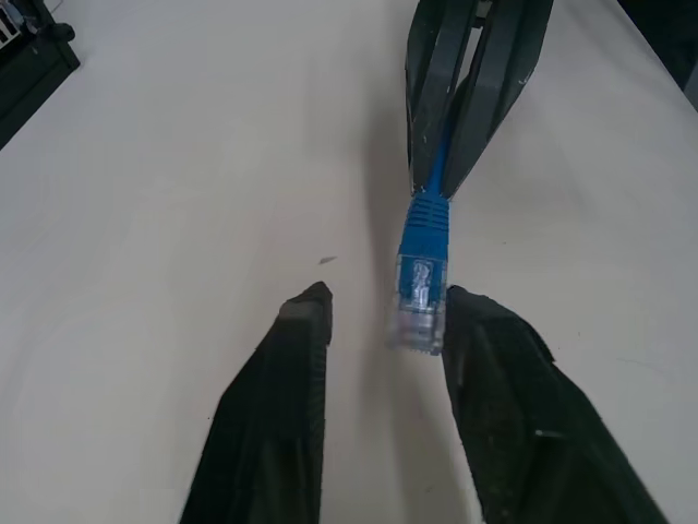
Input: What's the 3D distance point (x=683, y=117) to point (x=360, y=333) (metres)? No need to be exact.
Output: 0.18 metres
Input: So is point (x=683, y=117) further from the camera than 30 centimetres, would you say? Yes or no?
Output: No
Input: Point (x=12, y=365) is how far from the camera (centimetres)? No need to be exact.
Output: 15 centimetres
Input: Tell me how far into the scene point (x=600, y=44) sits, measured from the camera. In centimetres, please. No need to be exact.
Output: 23 centimetres
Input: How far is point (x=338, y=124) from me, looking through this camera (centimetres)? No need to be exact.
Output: 20 centimetres
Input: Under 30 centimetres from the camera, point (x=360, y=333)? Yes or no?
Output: Yes
